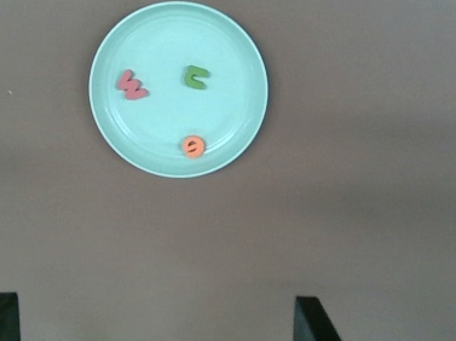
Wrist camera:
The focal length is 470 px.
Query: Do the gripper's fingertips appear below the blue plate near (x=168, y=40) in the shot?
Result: yes
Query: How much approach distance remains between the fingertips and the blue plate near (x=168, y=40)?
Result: around 379 mm
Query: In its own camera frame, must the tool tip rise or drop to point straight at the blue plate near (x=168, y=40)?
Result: up
